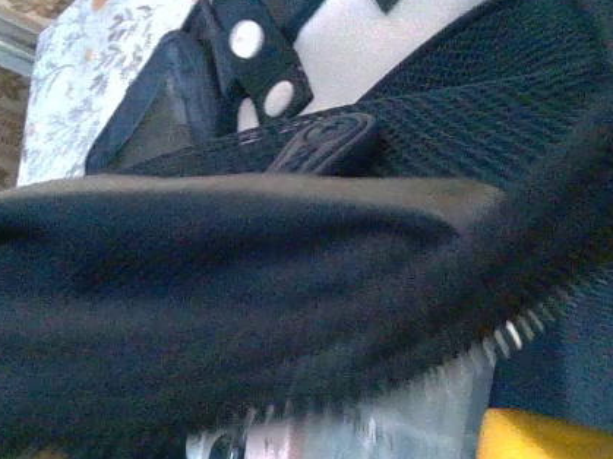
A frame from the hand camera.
Between the point at (72, 218) and the point at (176, 63), what's the distance? Give it in mm.
Approx. 230 mm.

For this image, determine the depth of the point at (176, 63). Give it in mm.
Approx. 287 mm.

distance from camera to the point at (72, 218)? Give it in mm.
Approx. 76 mm.

